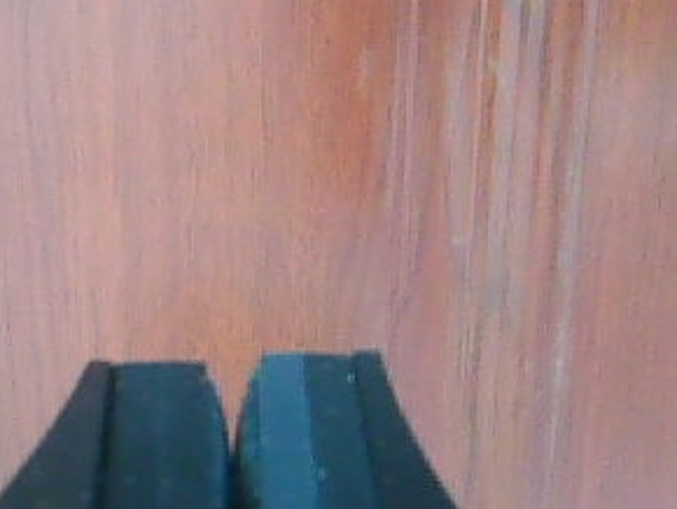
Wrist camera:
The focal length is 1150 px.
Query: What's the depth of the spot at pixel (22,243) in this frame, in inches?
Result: ~12.4 in
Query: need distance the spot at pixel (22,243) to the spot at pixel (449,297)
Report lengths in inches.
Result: ~4.7 in
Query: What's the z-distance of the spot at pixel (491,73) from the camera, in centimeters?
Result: ~29.6 cm
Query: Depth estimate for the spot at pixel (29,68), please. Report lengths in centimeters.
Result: ~29.4 cm
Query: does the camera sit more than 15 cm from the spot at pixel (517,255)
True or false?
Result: true
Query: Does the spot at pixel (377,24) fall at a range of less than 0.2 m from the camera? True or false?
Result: false
